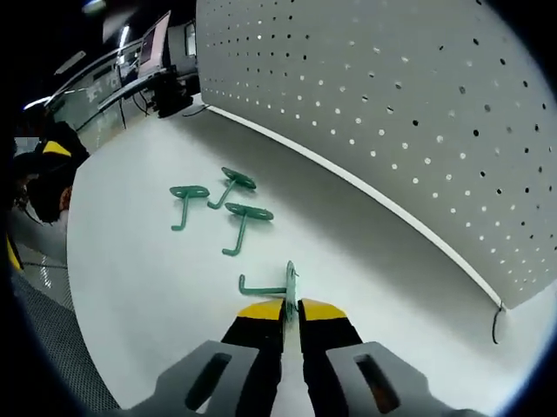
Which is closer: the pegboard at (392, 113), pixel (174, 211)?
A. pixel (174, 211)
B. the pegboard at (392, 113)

B

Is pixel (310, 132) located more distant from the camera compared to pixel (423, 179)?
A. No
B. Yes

B

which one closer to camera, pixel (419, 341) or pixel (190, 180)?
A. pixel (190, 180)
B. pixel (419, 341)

B

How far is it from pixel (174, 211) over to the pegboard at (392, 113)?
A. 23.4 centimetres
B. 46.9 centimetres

A

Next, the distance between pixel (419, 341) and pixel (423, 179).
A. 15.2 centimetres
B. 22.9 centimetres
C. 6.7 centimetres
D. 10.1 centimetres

A

